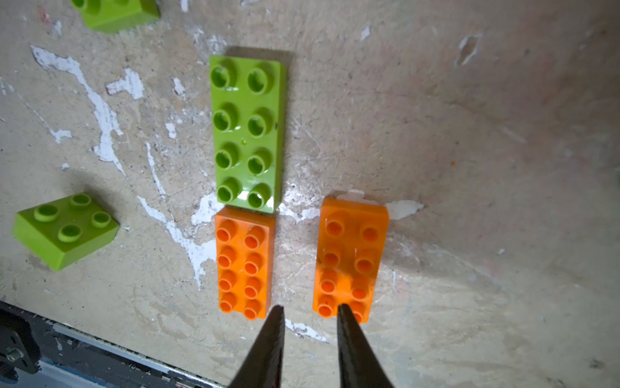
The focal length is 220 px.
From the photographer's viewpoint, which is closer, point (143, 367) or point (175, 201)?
point (175, 201)

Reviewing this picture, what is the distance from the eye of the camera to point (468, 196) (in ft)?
0.322

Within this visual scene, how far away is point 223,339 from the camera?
0.170m

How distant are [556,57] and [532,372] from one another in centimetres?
15.1

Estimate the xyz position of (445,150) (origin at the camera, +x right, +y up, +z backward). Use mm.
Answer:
(59, 17, -94)

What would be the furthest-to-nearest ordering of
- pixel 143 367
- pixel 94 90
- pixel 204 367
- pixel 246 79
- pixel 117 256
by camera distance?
1. pixel 143 367
2. pixel 204 367
3. pixel 117 256
4. pixel 94 90
5. pixel 246 79

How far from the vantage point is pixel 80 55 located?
11.3 cm

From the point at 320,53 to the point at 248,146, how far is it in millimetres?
49

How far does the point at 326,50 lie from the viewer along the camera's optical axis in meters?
0.090

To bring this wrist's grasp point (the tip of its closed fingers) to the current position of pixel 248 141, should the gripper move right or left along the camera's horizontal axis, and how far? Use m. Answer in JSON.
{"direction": "left", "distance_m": 0.028}

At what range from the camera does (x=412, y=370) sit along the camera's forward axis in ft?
0.460

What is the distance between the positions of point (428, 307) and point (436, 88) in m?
0.106

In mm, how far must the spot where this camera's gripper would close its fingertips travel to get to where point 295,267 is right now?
39

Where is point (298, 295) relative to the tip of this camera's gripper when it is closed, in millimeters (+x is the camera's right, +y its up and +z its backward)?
(-7, -10, -44)

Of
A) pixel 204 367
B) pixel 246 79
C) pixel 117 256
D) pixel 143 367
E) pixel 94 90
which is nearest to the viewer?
pixel 246 79

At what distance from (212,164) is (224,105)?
36 mm

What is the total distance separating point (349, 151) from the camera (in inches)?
4.02

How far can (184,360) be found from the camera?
19.1 cm

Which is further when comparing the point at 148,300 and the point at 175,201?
the point at 148,300

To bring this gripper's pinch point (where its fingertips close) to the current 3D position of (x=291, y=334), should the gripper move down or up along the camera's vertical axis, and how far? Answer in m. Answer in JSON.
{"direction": "down", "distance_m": 0.041}

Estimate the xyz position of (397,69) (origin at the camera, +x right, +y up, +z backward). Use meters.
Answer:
(0.036, 0.046, -0.087)

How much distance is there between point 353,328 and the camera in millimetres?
78

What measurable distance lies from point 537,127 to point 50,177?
10.78 inches

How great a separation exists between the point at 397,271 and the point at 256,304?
85 millimetres

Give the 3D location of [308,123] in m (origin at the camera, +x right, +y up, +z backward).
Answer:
(0.000, 0.030, -0.102)

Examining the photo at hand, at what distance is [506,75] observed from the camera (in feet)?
0.266

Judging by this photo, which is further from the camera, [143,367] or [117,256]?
[143,367]
